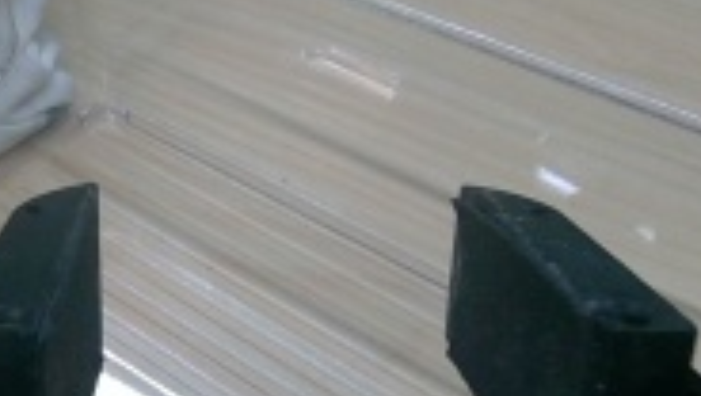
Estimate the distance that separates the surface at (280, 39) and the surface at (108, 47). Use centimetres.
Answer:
6.6 centimetres
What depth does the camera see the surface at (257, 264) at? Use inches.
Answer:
9.4 inches
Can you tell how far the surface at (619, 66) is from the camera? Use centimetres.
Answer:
33.4 centimetres
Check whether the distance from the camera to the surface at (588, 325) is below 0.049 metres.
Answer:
No
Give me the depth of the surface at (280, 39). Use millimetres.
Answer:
320 millimetres
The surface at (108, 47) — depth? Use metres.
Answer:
0.303 metres
